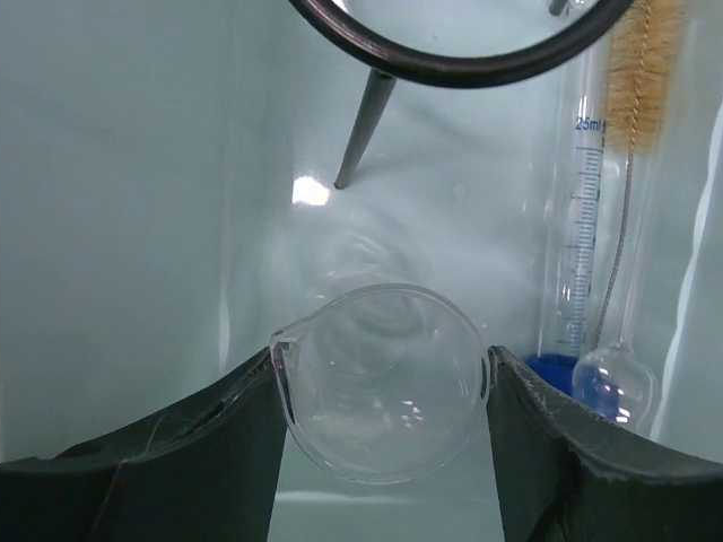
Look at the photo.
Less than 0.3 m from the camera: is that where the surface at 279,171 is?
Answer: Yes
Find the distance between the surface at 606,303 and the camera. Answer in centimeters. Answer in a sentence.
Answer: From the viewpoint of this photo, the surface at 606,303 is 21.1 cm away.
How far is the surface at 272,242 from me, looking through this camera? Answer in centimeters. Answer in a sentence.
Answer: In camera coordinates, the surface at 272,242 has a depth of 21.5 cm.
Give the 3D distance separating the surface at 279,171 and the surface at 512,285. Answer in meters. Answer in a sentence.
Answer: The segment joining the surface at 279,171 and the surface at 512,285 has a length of 0.115 m.
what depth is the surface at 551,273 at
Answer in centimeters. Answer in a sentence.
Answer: The surface at 551,273 has a depth from the camera of 21.6 cm.
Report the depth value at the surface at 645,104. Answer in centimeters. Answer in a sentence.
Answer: The surface at 645,104 is at a depth of 19.2 cm.
